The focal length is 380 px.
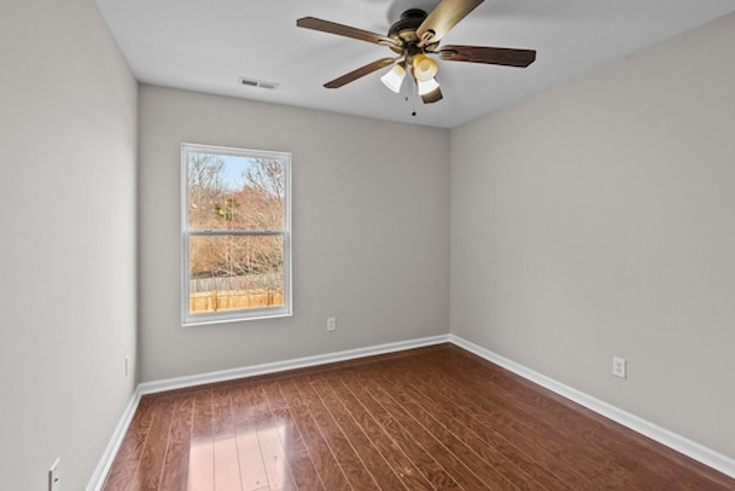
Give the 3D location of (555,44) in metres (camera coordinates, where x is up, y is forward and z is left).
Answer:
(1.30, 2.36, -1.22)

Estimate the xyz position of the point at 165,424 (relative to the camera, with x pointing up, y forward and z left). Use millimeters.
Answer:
(-1214, 2680, 1367)

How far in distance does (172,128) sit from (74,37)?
1506mm

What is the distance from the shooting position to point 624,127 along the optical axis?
2.53 meters

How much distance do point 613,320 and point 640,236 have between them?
626 mm

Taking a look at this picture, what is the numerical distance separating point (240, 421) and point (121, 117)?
2204 mm

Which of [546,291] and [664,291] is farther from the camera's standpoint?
[546,291]

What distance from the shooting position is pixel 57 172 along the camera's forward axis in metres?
1.55

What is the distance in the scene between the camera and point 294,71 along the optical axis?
9.26ft

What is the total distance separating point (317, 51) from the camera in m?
2.51

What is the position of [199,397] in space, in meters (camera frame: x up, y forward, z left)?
(-1.20, 3.10, 1.32)

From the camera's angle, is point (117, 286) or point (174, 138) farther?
point (174, 138)

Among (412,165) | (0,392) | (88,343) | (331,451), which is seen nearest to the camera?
(0,392)

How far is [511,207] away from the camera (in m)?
3.53

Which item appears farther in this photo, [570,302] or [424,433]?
[570,302]

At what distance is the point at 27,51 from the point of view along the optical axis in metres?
1.30

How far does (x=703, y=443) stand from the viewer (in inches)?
85.7

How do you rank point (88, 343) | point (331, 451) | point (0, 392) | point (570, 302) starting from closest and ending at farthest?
1. point (0, 392)
2. point (88, 343)
3. point (331, 451)
4. point (570, 302)

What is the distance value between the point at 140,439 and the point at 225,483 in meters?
0.81

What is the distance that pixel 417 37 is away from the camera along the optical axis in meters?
1.96

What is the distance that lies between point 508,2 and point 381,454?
263 cm

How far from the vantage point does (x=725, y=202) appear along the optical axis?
203 centimetres

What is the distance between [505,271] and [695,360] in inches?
63.4
